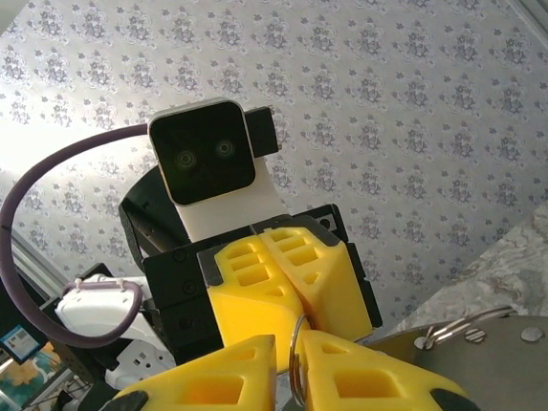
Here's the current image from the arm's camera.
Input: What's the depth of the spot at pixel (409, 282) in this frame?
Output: 73.9 centimetres
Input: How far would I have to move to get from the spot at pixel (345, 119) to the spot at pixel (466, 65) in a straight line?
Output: 23.9 centimetres
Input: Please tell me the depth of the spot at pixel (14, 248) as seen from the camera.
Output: 78.1 centimetres
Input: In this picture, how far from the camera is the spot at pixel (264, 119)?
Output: 18.1 centimetres
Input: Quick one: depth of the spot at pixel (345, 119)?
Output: 70.6 centimetres
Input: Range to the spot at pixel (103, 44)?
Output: 72.4 centimetres
